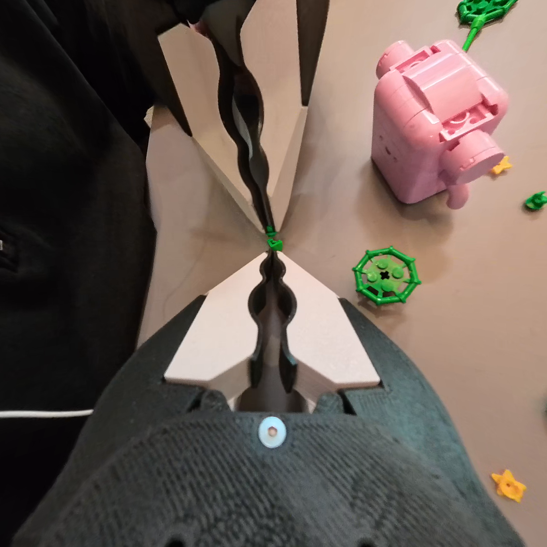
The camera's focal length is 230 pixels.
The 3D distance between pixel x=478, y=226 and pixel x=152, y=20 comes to 183mm.
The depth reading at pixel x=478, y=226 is 118mm.
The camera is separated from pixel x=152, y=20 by 102mm.
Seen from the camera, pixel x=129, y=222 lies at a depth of 191mm.
